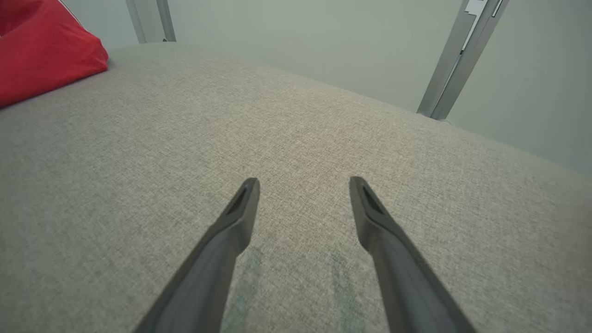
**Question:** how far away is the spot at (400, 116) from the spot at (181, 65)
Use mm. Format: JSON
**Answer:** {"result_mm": 311}

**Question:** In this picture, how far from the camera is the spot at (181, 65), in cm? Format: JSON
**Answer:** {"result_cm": 33.1}

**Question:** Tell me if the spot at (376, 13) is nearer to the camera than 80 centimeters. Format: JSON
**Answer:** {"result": true}

